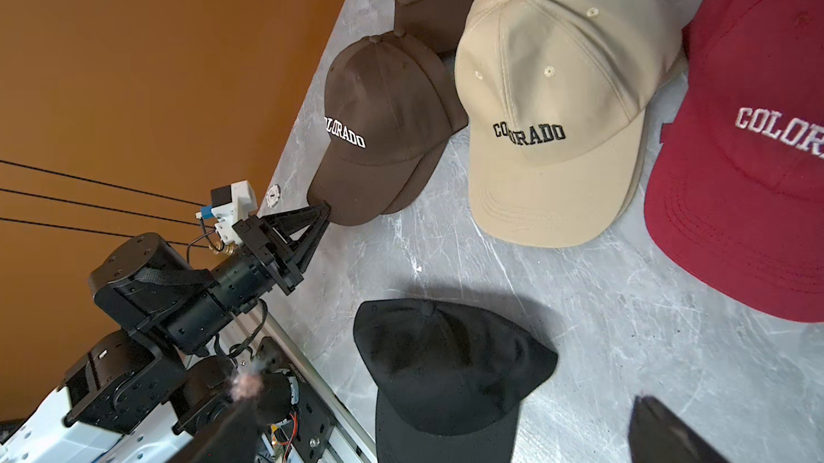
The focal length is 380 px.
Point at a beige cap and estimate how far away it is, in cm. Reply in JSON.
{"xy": [570, 45], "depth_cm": 30.7}
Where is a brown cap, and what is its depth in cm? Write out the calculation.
Location: (393, 111)
Opposite edges: (325, 96), (433, 170)
Size in the image = sqrt((433 - 325)^2 + (170 - 96)^2) = 131 px
Real size: about 15.4 cm
Distance from the camera = focal length * real size / size in the image = 380 * 15.4 / 131 = 44.7 cm
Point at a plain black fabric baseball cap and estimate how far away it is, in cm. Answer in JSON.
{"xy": [453, 362], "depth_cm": 34.1}
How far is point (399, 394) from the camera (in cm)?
35.7
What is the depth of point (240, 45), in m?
0.642
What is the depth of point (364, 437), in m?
0.471
